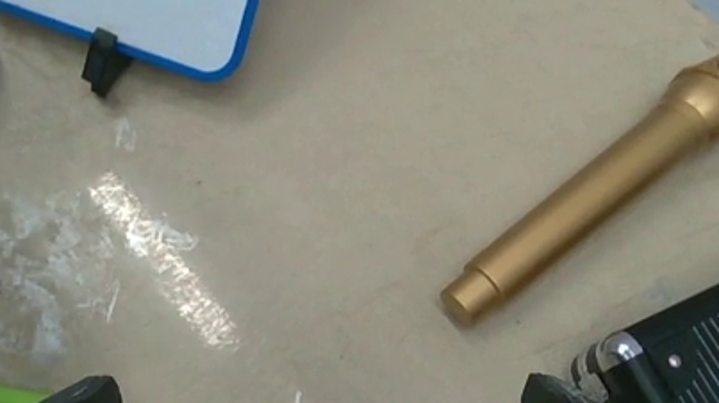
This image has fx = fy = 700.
Query: Seen from the wrist camera, if the black clip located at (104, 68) were carried over to a box held by the gripper, which way would the black clip move, right or left?
Result: right
Query: Would turning the camera to the right make the black clip drift toward the edge of the frame?
Result: yes
